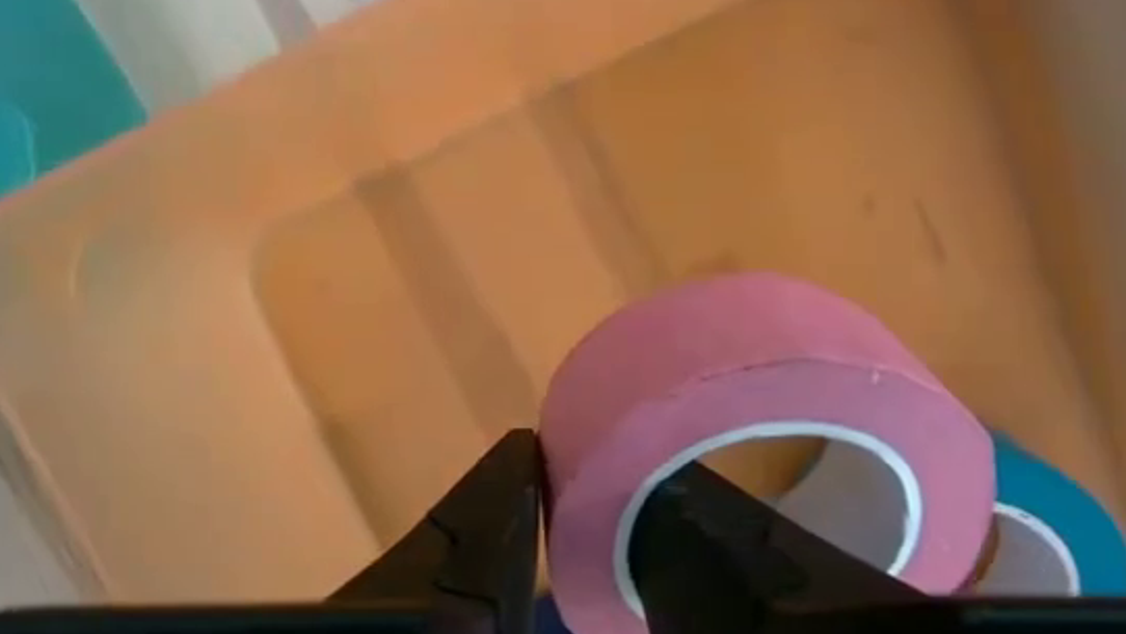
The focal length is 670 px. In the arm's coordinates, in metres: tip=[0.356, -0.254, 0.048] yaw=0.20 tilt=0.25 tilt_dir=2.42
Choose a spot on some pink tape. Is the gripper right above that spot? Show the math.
Pink tape: pixel (759, 414)
Going straight down, the gripper lands at: (584, 455)
Error right in the picture ~ 0.022 m
Error up in the picture ~ 0.014 m
Picture right, in the arm's axes = (cos(yaw), sin(yaw)) = (cos(0.20), sin(0.20)) = (0.980, 0.199)
Picture up, in the arm's axes = (-sin(yaw), cos(yaw)) = (-0.199, 0.980)
Move = error right * picture right + error up * picture up = 0.022 * (0.980, 0.199) + 0.014 * (-0.199, 0.980) = (0.019, 0.018) m
New position = tip + move = (0.356, -0.254) + (0.019, 0.018) = (0.375, -0.236) m
Length of the move = sqrt(0.019**2 + 0.018**2) = 0.026 m
Lined up (within 0.02 m)? 0.026 >= 0.02, so no
